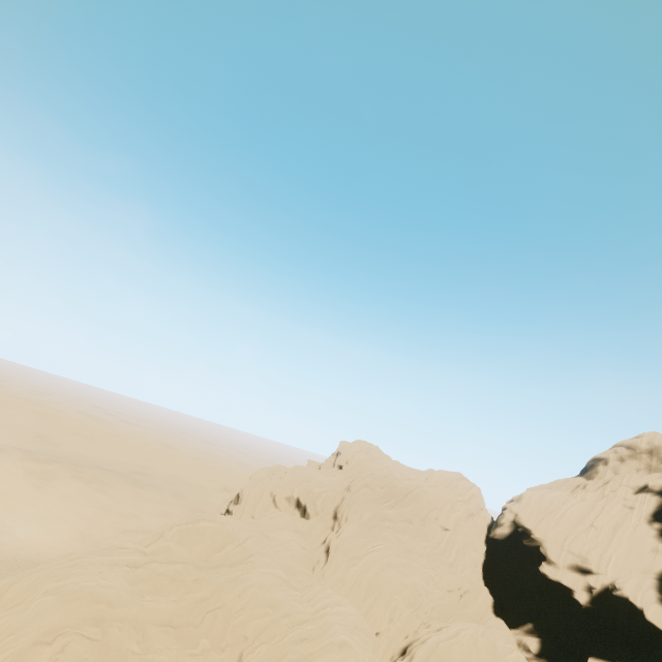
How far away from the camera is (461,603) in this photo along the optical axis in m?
40.5

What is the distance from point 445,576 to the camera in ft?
134

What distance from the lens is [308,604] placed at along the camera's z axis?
31.6 m

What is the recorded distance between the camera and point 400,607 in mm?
35406

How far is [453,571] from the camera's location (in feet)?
138

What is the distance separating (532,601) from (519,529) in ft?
23.7

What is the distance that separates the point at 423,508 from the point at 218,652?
30088 millimetres

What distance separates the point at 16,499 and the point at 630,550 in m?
77.4

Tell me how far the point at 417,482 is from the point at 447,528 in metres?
7.23

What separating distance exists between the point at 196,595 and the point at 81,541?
30850mm

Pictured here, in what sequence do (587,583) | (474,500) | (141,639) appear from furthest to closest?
1. (474,500)
2. (587,583)
3. (141,639)

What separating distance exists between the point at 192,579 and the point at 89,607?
7978mm

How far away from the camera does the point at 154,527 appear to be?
201 ft

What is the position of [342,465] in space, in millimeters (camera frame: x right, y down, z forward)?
(2171, 24634, 60406)

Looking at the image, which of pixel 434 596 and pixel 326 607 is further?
pixel 434 596

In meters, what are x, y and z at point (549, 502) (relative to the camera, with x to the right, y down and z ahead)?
(28.07, 21.96, 42.47)

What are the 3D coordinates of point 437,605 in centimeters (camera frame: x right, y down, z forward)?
(1223, 3168, 3819)

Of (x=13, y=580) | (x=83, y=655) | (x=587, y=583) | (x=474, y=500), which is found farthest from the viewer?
(x=474, y=500)

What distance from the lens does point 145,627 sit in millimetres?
26156

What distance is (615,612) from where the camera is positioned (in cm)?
3056

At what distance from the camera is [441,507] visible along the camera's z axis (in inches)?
1903

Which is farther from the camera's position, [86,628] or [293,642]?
[293,642]

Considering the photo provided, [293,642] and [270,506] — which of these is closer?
[293,642]
